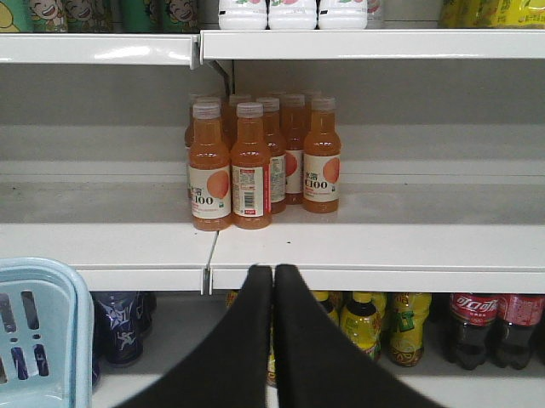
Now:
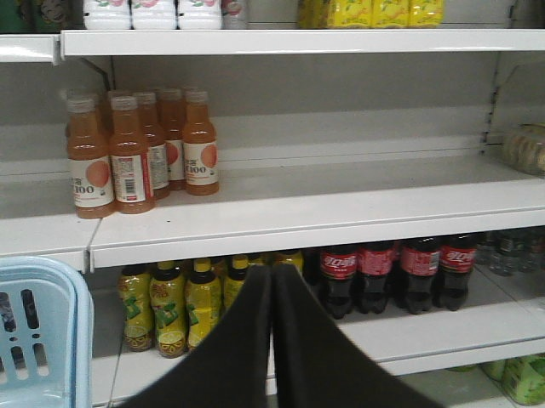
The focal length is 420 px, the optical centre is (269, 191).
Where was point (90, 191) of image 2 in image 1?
[209, 202]
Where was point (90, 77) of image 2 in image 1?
[212, 80]
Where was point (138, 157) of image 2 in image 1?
[260, 169]
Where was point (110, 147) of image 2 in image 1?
[232, 156]
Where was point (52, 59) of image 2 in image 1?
[190, 62]
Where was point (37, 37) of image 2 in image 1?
[176, 38]
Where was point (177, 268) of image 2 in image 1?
hidden
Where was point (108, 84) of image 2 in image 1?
[228, 87]
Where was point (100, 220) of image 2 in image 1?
[216, 233]
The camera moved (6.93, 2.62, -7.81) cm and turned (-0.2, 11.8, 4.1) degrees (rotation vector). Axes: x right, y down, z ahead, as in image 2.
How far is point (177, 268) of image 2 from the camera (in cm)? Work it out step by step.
Same point in image 1: hidden, so can't triangulate
Estimated depth ≈ 77.7 cm
